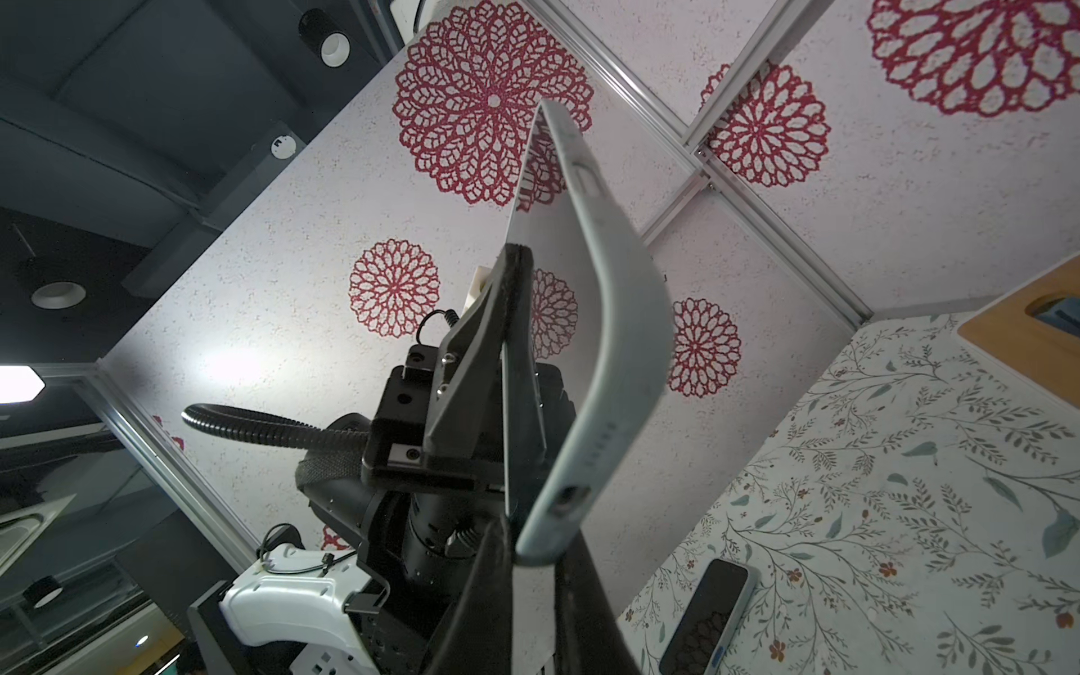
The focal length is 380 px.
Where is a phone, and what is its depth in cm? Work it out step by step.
Position in the image: (699, 643)
Opposite edges: (686, 611), (733, 634)
Size in the image = sqrt((733 - 686)^2 + (634 - 611)^2) = 52 px
Physical size ≈ 6.3 cm
Distance from the camera = focal length * physical size / size in the image = 380 * 6.3 / 52 = 46.0 cm
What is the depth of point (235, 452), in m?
0.682
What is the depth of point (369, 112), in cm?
71.2
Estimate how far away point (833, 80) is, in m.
0.462
